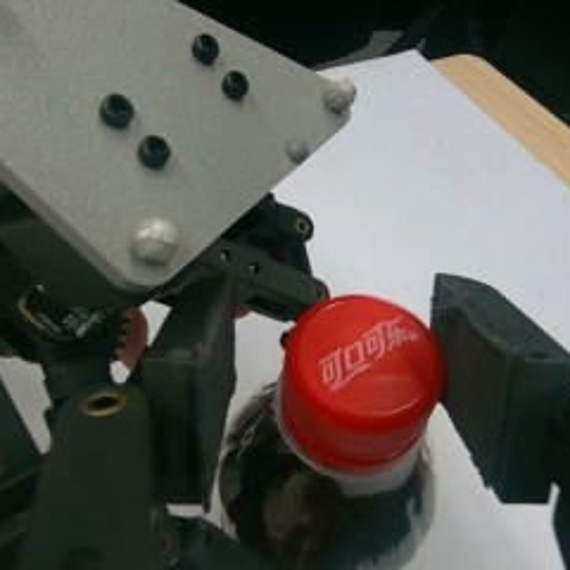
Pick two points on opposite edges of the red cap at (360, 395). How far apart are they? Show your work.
True size ~ 2.8 cm
Opposite edges: (283, 369), (427, 418)
Size in pixels = sqrt((427 - 283)**2 + (418 - 369)**2) = 152 px
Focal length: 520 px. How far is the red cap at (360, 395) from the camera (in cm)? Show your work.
Depth = focal length * true size / size in pixels = 520 * 2.8 / 152 = 9.6 cm
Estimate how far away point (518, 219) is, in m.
0.43
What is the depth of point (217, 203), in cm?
6.5
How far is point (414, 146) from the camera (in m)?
0.48
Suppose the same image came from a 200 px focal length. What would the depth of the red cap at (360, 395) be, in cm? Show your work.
Depth = focal length * true size / size in pixels = 200 * 2.8 / 152 = 3.7 cm
